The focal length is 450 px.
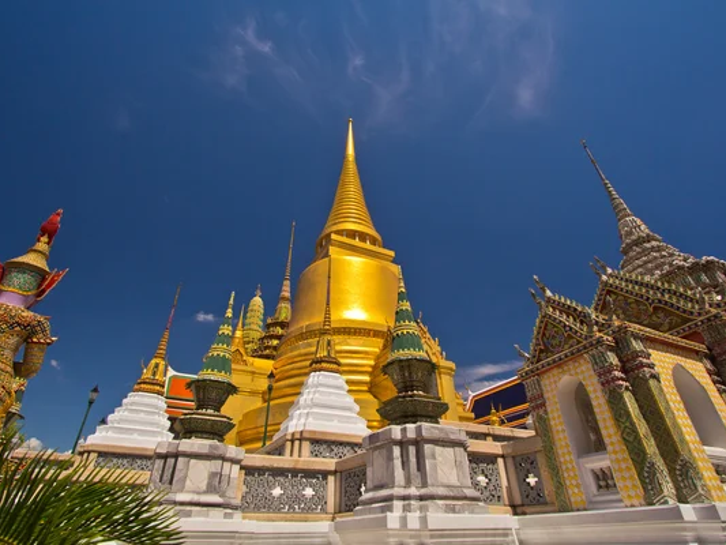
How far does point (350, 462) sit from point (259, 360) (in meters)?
14.8

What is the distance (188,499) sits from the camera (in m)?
4.99

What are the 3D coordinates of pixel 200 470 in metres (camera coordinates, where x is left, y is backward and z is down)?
(1.93, -5.30, 2.36)

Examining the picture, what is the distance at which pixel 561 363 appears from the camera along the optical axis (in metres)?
7.45

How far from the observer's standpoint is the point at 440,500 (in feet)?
15.2

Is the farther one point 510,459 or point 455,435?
point 510,459

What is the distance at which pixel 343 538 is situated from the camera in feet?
16.4

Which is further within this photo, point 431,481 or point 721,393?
point 721,393

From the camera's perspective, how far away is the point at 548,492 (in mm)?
6183

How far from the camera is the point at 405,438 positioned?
503cm

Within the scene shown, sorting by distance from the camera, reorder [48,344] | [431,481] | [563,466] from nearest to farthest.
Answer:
[431,481]
[563,466]
[48,344]

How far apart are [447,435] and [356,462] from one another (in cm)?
153

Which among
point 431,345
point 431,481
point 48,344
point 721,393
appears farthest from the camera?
point 431,345

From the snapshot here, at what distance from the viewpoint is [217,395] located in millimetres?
6096

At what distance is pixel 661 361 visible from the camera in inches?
272

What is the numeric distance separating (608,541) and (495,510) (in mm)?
1335

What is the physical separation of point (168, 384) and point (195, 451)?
79.2ft

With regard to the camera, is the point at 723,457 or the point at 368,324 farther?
the point at 368,324

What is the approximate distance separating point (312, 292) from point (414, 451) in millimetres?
15291

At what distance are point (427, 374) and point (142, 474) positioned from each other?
4572 millimetres

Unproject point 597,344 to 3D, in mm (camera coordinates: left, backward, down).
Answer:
(-3566, -6845, 1093)

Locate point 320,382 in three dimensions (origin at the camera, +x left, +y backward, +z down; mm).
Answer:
(1153, -12138, 2983)

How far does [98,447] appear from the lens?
11.5 metres
